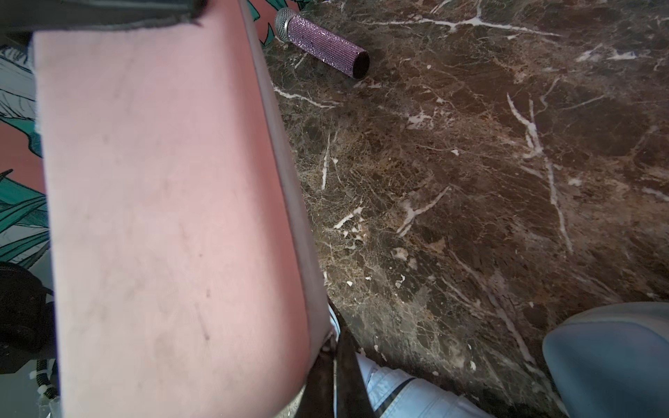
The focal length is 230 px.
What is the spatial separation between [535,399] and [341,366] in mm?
188

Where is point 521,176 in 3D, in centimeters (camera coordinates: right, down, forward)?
(18.4, -3.5, 22.6)

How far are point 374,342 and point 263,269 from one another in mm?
187

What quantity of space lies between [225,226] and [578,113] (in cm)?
33.2

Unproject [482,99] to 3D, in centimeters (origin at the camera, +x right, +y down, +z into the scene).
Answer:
(17.6, -12.5, 27.2)

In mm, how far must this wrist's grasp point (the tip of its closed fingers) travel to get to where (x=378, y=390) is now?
114

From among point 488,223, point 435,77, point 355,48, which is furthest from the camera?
point 355,48

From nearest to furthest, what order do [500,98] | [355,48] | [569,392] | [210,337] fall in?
[210,337] < [569,392] < [500,98] < [355,48]

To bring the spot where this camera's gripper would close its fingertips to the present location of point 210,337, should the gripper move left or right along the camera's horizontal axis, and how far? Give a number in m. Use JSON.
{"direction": "left", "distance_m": 0.032}

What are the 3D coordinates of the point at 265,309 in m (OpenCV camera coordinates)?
(-0.018, 0.024, 0.064)

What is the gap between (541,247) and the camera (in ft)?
0.654

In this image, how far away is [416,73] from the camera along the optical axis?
32.1 cm

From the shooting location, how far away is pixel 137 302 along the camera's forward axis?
6.2 cm

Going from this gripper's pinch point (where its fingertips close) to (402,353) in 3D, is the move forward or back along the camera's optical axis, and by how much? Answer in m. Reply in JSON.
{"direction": "forward", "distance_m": 0.110}

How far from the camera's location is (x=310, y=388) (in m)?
0.067

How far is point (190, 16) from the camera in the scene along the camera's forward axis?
80 millimetres

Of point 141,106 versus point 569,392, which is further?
point 569,392

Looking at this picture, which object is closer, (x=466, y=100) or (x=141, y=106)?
(x=141, y=106)

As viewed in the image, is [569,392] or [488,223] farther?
[488,223]

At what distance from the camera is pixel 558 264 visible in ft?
0.627

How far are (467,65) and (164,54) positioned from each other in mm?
341

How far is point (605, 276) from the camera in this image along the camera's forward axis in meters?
0.179

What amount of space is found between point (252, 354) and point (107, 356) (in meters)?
0.038

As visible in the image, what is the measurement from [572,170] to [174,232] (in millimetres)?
305

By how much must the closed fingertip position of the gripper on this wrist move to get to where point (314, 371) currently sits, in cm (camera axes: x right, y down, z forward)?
(-0.6, -0.5, -2.2)

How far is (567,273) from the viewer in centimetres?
18.7

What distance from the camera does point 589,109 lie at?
228 mm
